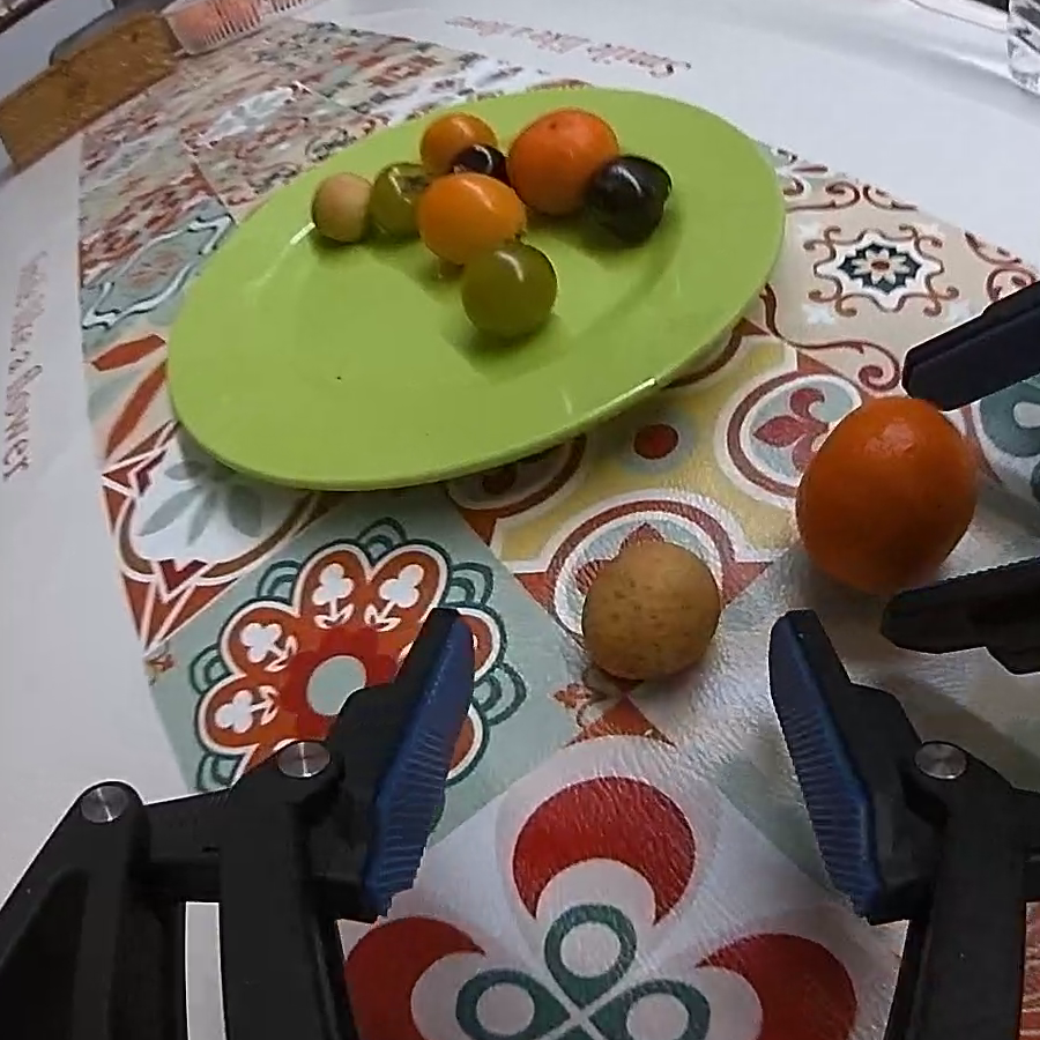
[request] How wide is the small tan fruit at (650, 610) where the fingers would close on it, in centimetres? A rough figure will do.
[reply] 3 cm
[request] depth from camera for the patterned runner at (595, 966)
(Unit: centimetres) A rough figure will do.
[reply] 10 cm
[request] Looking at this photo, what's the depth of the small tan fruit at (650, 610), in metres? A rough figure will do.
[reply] 0.13 m
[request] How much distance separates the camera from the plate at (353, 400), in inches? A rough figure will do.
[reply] 8 in
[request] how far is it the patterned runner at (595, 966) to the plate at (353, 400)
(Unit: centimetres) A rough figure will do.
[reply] 16 cm
